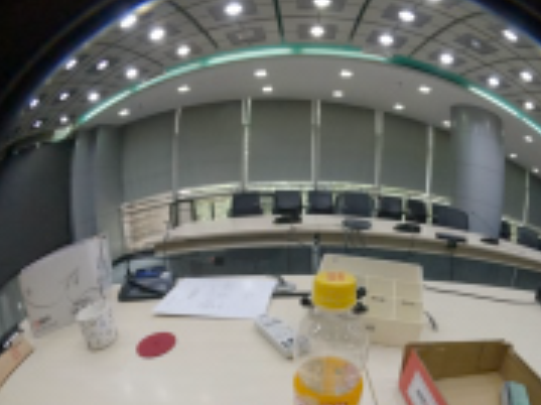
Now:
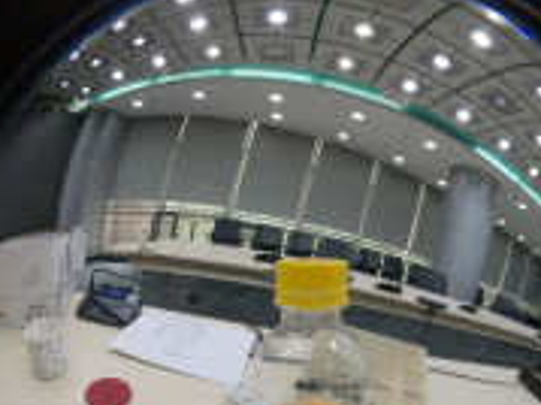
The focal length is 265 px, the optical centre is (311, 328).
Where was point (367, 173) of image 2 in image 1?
[371, 125]
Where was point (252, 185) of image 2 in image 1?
[260, 157]
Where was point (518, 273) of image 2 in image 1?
[539, 206]
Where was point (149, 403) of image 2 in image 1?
[191, 342]
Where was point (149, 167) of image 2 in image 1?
[154, 164]
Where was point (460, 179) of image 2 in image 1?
[462, 118]
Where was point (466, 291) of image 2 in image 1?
[489, 225]
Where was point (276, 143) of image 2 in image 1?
[274, 113]
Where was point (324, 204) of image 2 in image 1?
[336, 160]
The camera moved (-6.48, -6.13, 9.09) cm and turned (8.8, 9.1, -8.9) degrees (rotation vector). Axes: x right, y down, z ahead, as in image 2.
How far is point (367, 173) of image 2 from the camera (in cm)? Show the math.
Match in image 1: (371, 125)
Lens distortion: too large to triangulate
Depth by eye ~ 496.2 cm
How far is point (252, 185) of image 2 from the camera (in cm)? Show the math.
Match in image 1: (260, 157)
Lens distortion: too large to triangulate
Depth by eye ~ 445.5 cm
